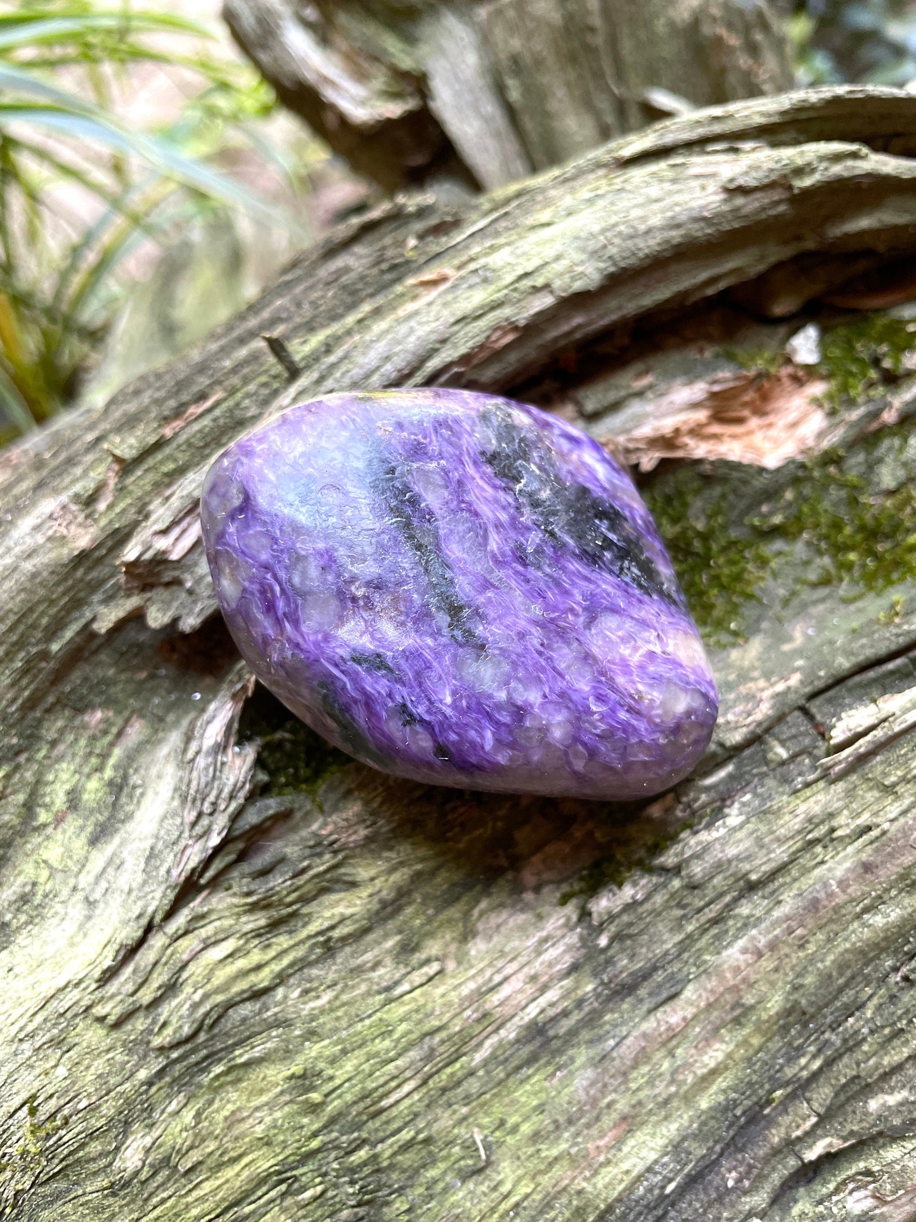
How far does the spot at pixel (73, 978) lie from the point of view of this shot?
9.8cm
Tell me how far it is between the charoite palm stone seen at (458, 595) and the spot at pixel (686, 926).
4.5cm
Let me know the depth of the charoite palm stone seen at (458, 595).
9.5cm
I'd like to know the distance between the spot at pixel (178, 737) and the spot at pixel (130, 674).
1.0cm
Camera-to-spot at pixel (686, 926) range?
10.2cm
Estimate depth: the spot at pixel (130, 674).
11.3cm
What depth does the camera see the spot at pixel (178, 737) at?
11.0cm
